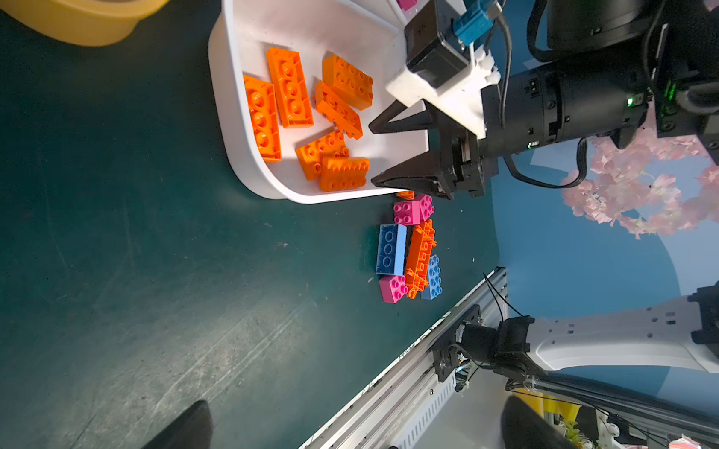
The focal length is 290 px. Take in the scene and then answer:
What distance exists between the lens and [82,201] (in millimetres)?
179

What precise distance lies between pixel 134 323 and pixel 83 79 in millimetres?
150

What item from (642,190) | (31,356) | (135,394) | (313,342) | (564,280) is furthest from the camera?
(564,280)

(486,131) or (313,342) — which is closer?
(486,131)

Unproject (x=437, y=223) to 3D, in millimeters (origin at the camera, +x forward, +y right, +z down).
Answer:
(511, 139, 2)

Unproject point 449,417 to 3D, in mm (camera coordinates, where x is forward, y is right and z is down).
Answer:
(515, 168, 339)

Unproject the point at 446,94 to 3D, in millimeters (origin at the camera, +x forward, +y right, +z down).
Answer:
(186, 55, -75)

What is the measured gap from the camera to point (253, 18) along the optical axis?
0.258m

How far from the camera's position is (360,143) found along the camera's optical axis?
366 millimetres

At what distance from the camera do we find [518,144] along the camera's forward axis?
24.0cm

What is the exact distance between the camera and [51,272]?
0.167 metres

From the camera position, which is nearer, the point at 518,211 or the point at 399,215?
the point at 399,215

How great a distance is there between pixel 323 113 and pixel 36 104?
21.7 centimetres

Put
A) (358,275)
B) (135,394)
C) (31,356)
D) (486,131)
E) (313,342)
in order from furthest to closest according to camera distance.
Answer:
(358,275) → (313,342) → (486,131) → (135,394) → (31,356)

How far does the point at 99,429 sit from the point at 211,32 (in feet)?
0.920

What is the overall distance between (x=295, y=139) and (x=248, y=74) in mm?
65

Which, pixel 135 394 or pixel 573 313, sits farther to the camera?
pixel 573 313

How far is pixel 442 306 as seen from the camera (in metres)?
0.514

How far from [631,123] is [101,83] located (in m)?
0.355

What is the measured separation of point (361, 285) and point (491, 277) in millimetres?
470

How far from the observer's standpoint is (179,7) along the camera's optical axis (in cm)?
22.8

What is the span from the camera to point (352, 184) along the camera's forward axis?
330 mm

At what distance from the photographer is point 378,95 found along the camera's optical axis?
38.2 cm
